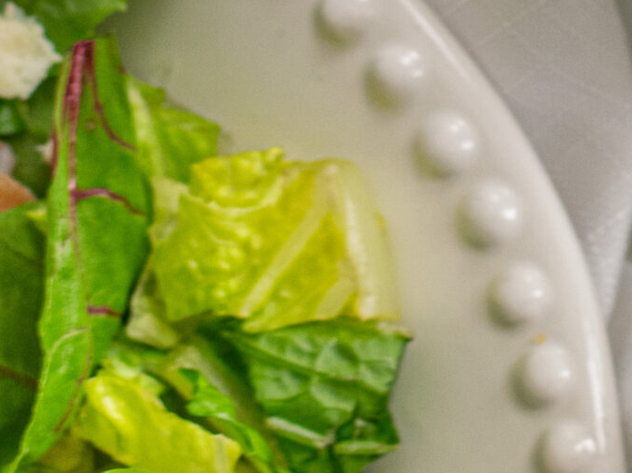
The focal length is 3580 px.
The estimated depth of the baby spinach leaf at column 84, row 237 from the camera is 45 centimeters.
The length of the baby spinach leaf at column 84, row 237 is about 5 centimeters.
